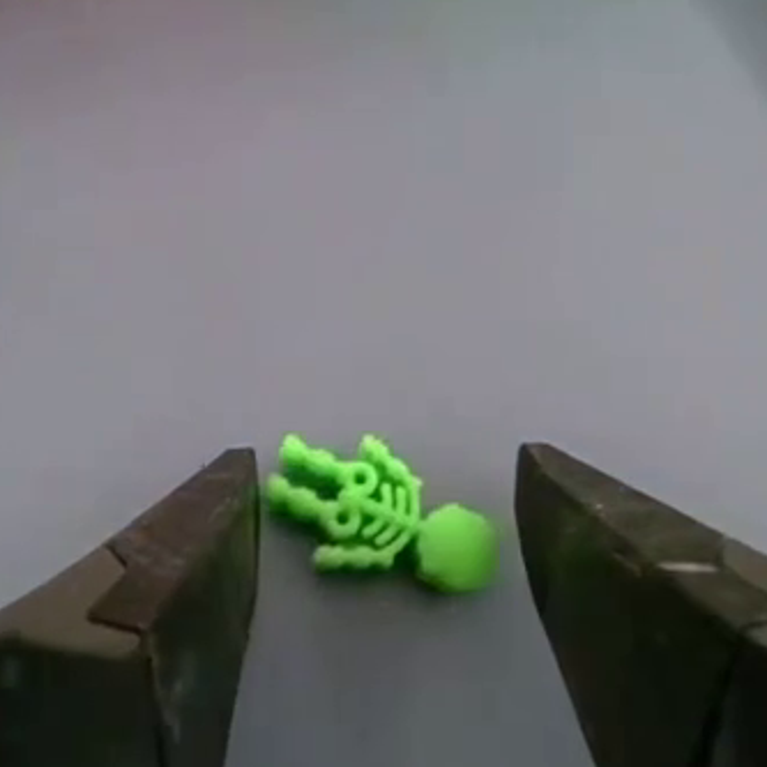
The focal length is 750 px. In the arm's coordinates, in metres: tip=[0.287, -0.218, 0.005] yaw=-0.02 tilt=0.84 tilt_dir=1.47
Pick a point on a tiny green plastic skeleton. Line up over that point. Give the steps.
Tiny green plastic skeleton: pixel (374, 517)
Where the gripper would land: (383, 494)
Error right in the picture ~ -0.002 m
Error up in the picture ~ -0.004 m
Picture right, in the arm's axes = (cos(yaw), sin(yaw)) = (cos(-0.02), sin(-0.02)) = (1.000, -0.020)
Picture up, in the arm's axes = (-sin(yaw), cos(yaw)) = (0.020, 1.000)
Move = error right * picture right + error up * picture up = -0.002 * (1.000, -0.020) + (-0.004) * (0.020, 1.000) = (-0.002, -0.004) m
New position = tip + move = (0.287, -0.218) + (-0.002, -0.004) = (0.285, -0.222) m
Distance to move = sqrt((-0.002)**2 + (-0.004)**2) = 0.004 m
Lined up to begin with (within 0.02 m)? 0.004 < 0.02, so yes
